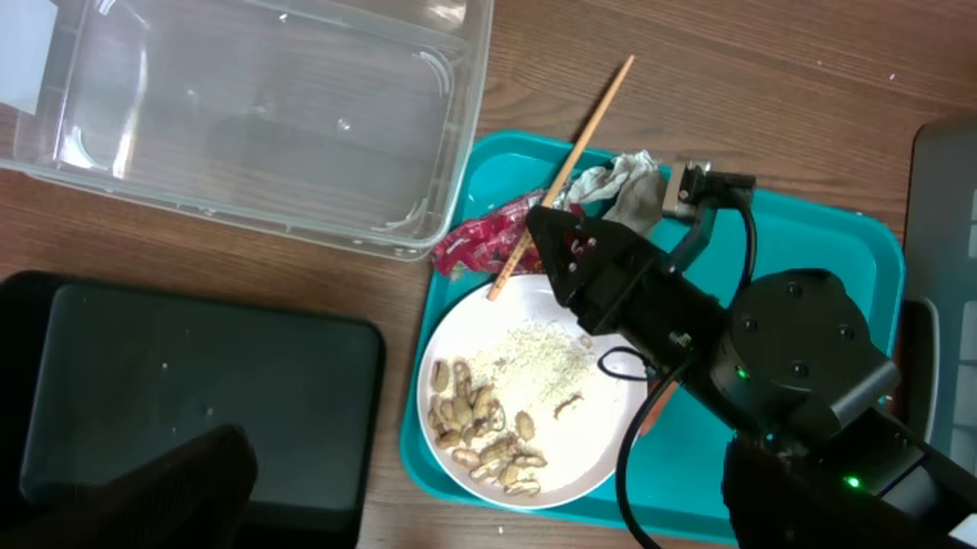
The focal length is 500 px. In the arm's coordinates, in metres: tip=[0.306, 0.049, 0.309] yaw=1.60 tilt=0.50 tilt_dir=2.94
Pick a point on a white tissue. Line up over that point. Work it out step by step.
White tissue: at (25, 75)
Spot straight below the gripper: (439, 331)
Error right in the image ≈ -0.286 m
Error up in the image ≈ 0.175 m
Image right, in the arm's axes = (cos(yaw), sin(yaw)) = (cos(1.60), sin(1.60)) = (-0.029, 1.000)
Image up, in the arm's axes = (-sin(yaw), cos(yaw)) = (-1.000, -0.029)
Move = error right × image right + error up × image up = -0.286 × (-0.029, 1.000) + 0.175 × (-1.000, -0.029) = (-0.167, -0.291) m
Target = tip + move = (0.306, 0.049) + (-0.167, -0.291) = (0.139, -0.242) m
Length of the move = √((-0.167)² + (-0.291)²) = 0.336 m
Lined up already (within 0.02 m)? 0.336 ≥ 0.02, so no
